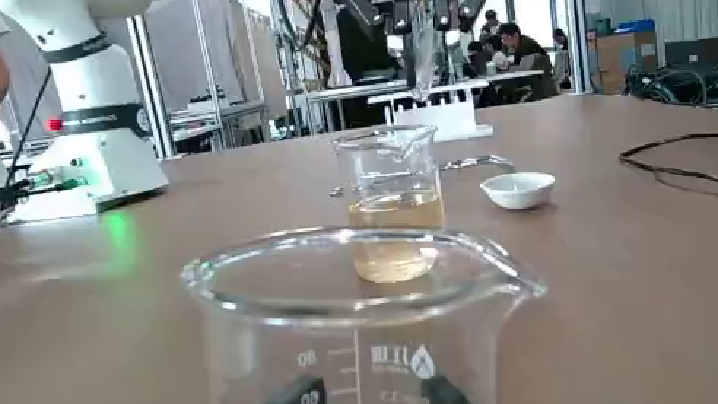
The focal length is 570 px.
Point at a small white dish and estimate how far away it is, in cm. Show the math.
Position in the image: (515, 191)
Endpoints: (483, 191), (550, 191)
Apparent span = 550 − 483 = 67 px
Real span ≈ 6.0 cm
Depth = focal length × real span ÷ apparent span = 570 × 6.0 ÷ 67 = 51.0 cm
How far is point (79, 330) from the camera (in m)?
0.389
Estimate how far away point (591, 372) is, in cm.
25.2
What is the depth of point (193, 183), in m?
1.004
